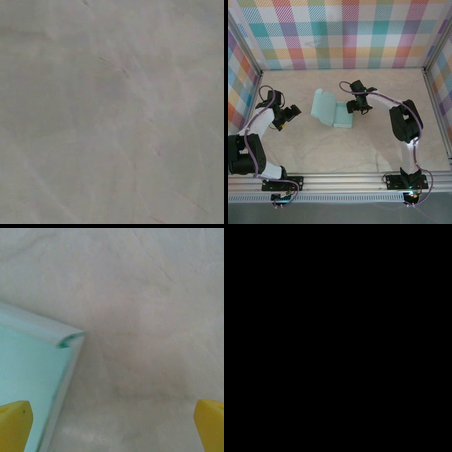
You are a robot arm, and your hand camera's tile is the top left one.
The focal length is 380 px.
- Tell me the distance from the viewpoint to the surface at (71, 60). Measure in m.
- The distance between the lens and the surface at (71, 60) is 0.149 meters.
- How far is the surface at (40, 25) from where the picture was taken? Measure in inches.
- The camera sees the surface at (40, 25) at a depth of 5.6 inches.
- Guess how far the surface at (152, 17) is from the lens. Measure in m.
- The estimated depth of the surface at (152, 17) from the camera is 0.154 meters.
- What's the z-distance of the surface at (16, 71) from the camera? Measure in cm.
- The distance between the lens and the surface at (16, 71) is 14.4 centimeters.
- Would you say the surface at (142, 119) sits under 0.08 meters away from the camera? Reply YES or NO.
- NO
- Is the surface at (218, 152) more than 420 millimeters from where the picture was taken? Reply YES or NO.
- NO
